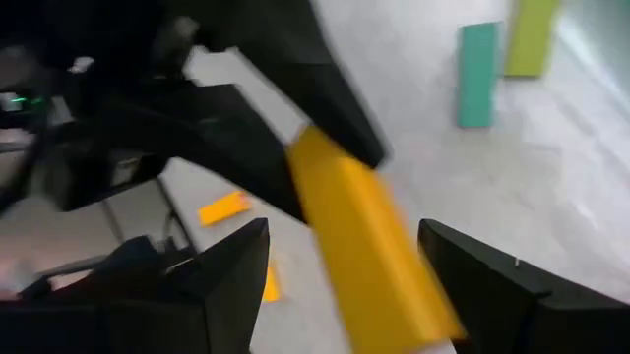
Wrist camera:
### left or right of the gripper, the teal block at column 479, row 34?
right

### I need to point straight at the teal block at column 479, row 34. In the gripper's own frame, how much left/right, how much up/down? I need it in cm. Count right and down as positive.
(11.2, -7.2)

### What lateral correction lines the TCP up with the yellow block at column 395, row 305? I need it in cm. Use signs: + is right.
0.7

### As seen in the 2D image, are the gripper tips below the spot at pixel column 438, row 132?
yes

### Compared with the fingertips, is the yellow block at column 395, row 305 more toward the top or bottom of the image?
bottom

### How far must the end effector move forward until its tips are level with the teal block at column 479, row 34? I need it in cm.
16.0

